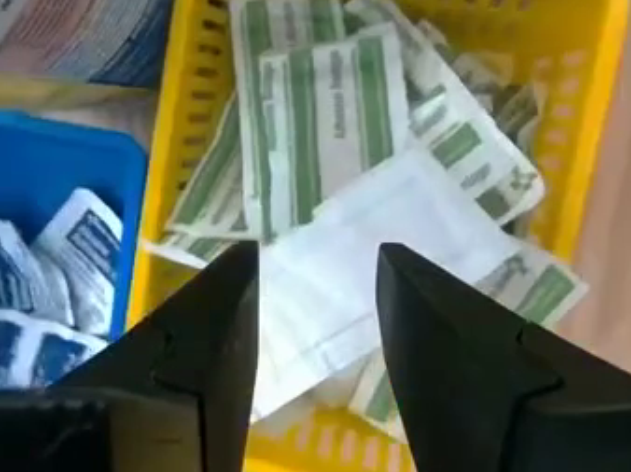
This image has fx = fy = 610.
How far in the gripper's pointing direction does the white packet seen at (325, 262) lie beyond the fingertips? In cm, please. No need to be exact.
about 4 centimetres
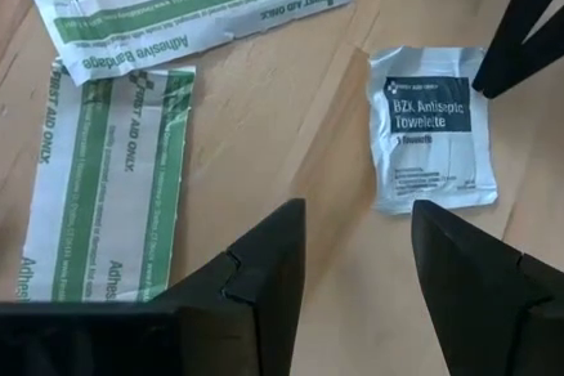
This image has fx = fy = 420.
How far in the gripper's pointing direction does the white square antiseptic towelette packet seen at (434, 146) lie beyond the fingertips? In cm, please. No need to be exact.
about 4 centimetres
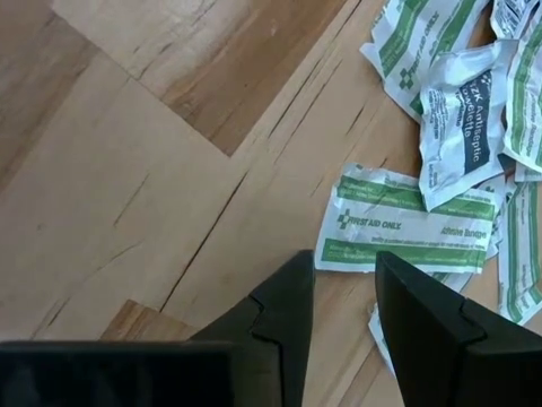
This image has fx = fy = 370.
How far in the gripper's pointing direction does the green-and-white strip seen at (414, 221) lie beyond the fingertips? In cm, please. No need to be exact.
about 3 centimetres
